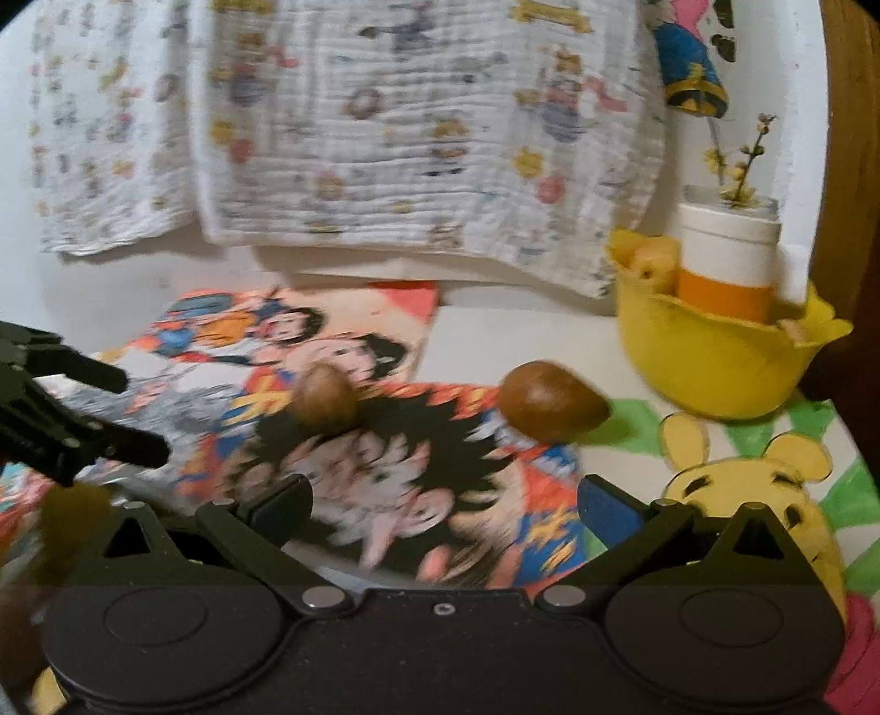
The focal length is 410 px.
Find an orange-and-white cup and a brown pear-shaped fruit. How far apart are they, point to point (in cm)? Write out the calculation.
Orange-and-white cup: pixel (729, 247), depth ≈ 21.9 cm
Brown pear-shaped fruit: pixel (548, 403), depth ≈ 23.8 cm
Gap in the image plane ≈ 16.7 cm
Depth gap = 23.8 - 21.9 = 1.9 cm
Total distance = √(gap in the image plane² + depth gap²) = √(16.7² + 1.9²) = 16.8 cm
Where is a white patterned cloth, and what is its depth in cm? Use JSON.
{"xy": [502, 132], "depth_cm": 31.3}
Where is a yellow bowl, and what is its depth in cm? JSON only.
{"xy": [722, 368], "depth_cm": 22.7}
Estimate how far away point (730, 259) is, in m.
0.223
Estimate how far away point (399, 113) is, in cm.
32.0
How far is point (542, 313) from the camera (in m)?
0.424
